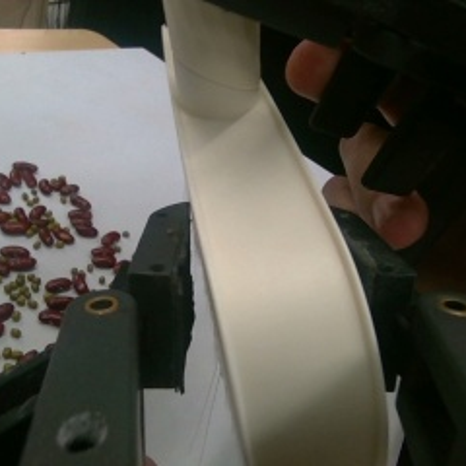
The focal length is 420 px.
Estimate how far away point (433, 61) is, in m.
0.08
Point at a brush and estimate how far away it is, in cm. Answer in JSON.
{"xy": [282, 292], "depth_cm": 7.2}
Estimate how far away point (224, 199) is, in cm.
8.5
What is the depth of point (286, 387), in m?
0.07
